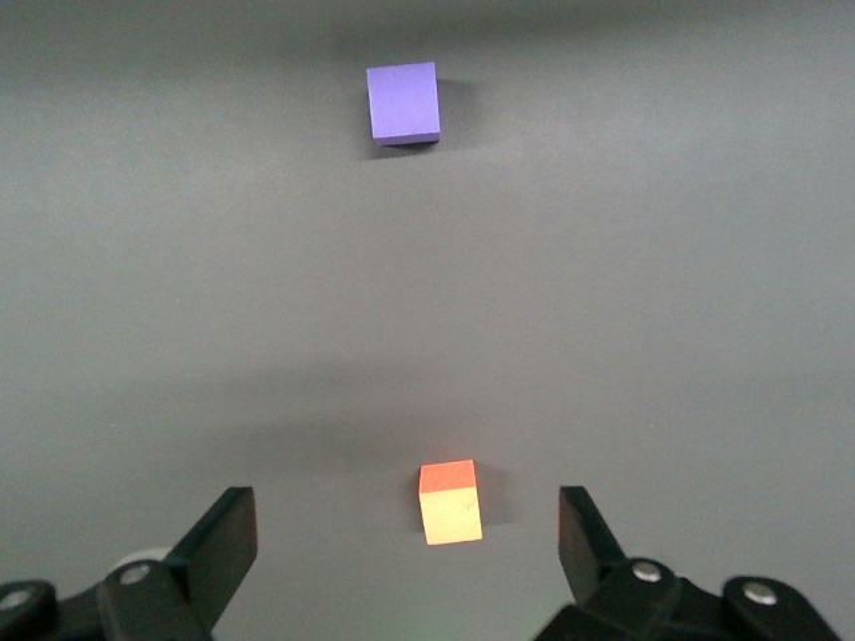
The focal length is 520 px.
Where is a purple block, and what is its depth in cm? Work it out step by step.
Location: (402, 90)
Opposite edges: (371, 107), (437, 101)
Size in the image = √((437 − 371)² + (107 − 101)²) = 66 px
Physical size ≈ 6.0 cm
Distance = focal length × physical size ÷ size in the image = 520 × 6.0 ÷ 66 = 47.3 cm
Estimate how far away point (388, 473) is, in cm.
60.1
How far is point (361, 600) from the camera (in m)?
0.64
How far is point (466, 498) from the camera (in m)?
0.55
